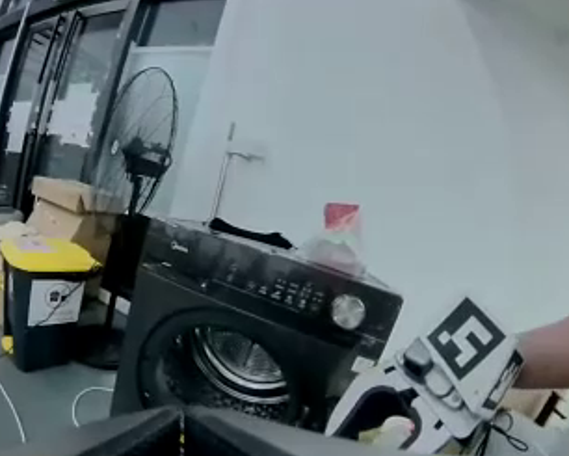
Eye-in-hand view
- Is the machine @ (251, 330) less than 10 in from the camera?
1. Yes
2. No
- 2
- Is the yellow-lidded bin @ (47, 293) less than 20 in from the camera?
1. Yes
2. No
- 2
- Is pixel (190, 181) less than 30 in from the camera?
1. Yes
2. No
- 2
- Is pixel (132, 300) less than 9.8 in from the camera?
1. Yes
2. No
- 2
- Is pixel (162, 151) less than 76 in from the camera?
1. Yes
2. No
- 1
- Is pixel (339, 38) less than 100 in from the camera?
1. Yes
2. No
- 1
